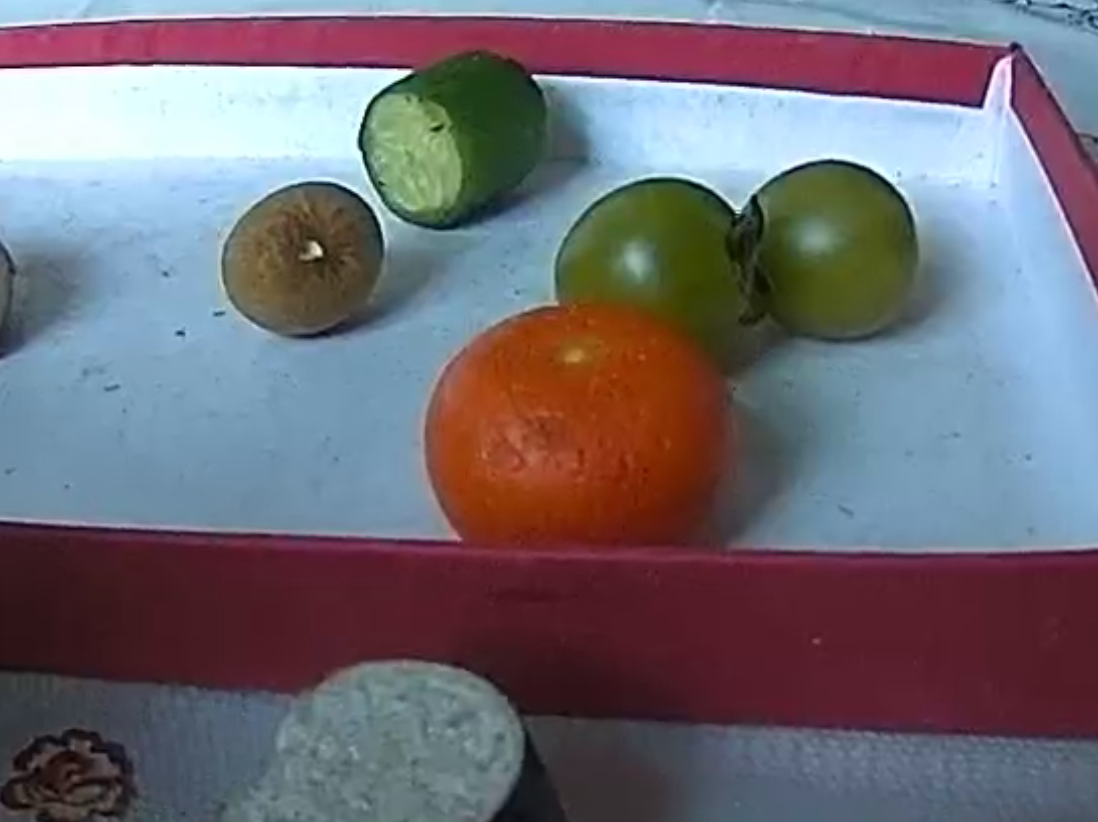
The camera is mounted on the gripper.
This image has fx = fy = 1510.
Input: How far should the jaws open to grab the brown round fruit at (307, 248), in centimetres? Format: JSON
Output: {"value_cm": 3.0}
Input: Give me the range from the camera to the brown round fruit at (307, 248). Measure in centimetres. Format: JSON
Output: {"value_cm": 26.5}
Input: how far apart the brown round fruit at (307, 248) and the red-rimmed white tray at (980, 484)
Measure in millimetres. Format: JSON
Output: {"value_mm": 124}
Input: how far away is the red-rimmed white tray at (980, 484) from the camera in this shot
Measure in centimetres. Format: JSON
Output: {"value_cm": 24.1}
